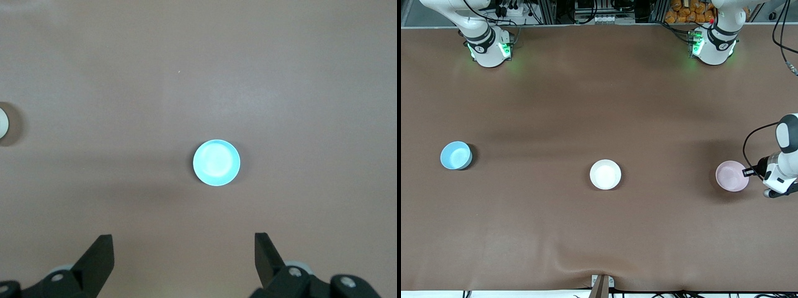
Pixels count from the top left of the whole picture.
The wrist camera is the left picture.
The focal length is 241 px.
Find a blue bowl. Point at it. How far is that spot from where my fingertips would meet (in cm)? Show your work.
Where the fingertips would meet: at (184, 237), depth ≈ 16.4 cm
Blue bowl: at (216, 163), depth ≈ 65.4 cm
Forward = object depth - fingertip depth = 65.4 - 16.4 = 49.0 cm
Right of the fingertips ≈ 5.6 cm
Down from the fingertips ≈ -2.3 cm
Straight-line distance = sqrt(forward^2 + right^2 + down^2) = sqrt(49.0^2 + 5.6^2 + (-2.3)^2) = 49.4 cm
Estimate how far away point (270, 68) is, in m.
0.629
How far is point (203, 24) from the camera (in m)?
0.616
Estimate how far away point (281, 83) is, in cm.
63.3
